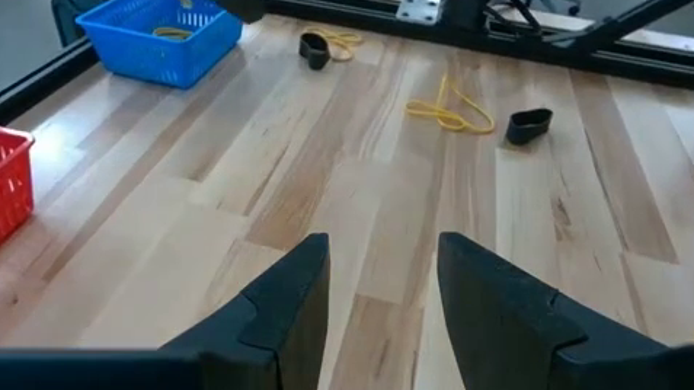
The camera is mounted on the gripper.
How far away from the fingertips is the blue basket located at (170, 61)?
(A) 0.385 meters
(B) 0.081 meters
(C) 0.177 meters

A

